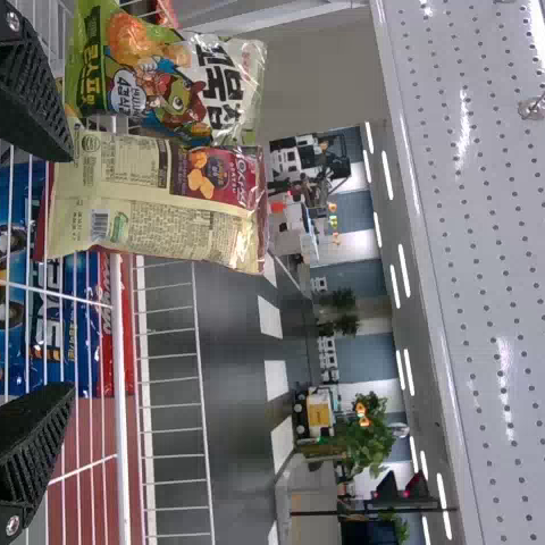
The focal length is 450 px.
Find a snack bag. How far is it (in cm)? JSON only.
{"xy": [190, 85], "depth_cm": 49.2}
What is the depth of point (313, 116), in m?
2.303
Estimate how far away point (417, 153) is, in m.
0.478
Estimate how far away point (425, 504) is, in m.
4.894
